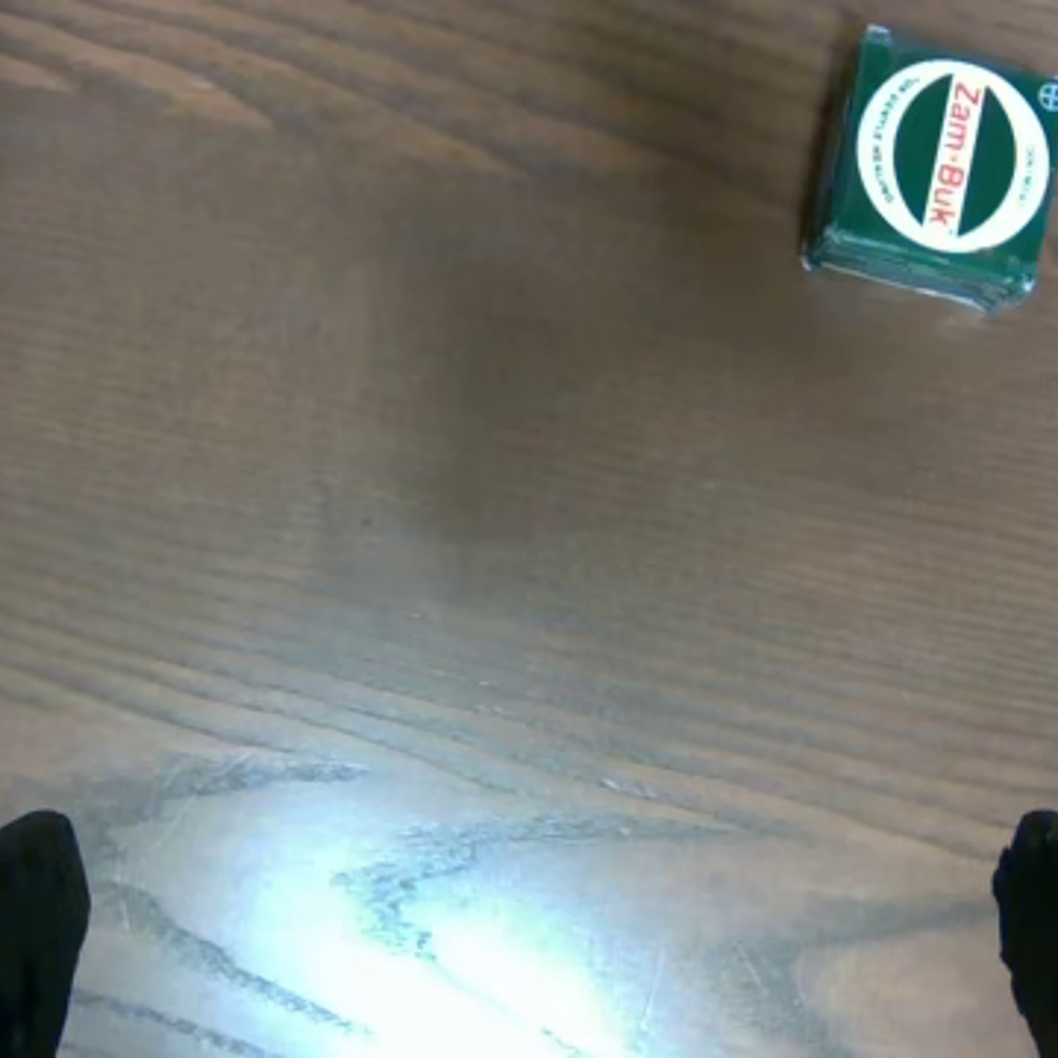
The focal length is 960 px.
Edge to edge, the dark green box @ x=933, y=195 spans 2.5 inches.
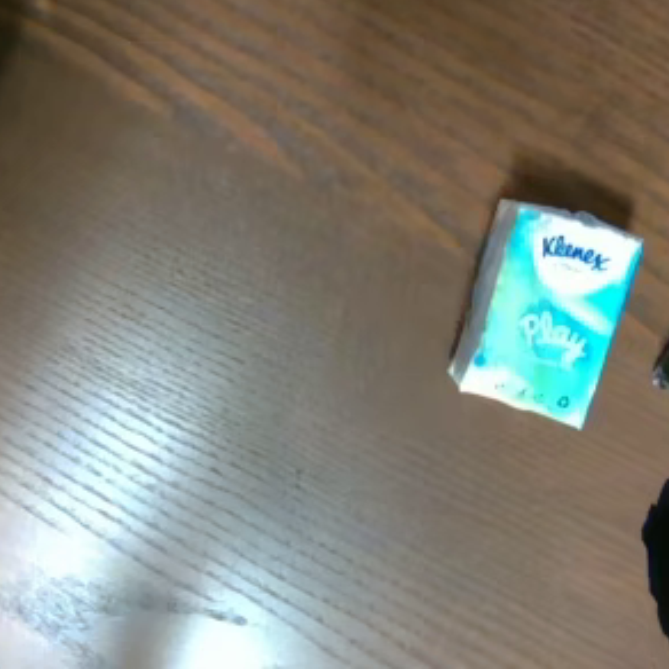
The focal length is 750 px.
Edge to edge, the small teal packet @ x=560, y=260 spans 2.1 inches.
